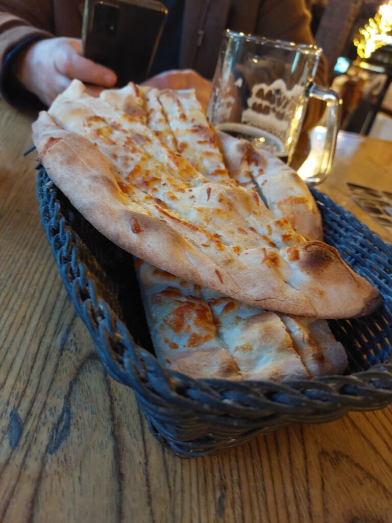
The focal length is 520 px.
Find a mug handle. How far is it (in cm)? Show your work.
Pixel: (329, 128)
Opposite edges: (322, 181), (328, 89)
Apparent size = √((328 − 322)² + (181 − 89)²) = 92 px
Real size ≈ 9.0 cm
Depth = focal length × real size ÷ apparent size = 520 × 9.0 ÷ 92 = 50.9 cm
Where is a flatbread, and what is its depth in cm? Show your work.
Pixel: (182, 221)
Opposite edges: (37, 125), (363, 313)
Apparent size = √((363 − 37)² + (313 − 125)²) = 376 px
Real size ≈ 23.4 cm
Depth = focal length × real size ÷ apparent size = 520 × 23.4 ÷ 376 = 32.4 cm
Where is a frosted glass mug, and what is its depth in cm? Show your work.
Pixel: (270, 95)
Opposite edges: (221, 46), (332, 157)
Apparent size = √((332 − 221)² + (157 − 46)²) = 157 px
Real size ≈ 15.1 cm
Depth = focal length × real size ÷ apparent size = 520 × 15.1 ÷ 157 = 50.0 cm
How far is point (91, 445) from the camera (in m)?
0.289
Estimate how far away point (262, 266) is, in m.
0.306
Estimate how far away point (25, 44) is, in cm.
55.6
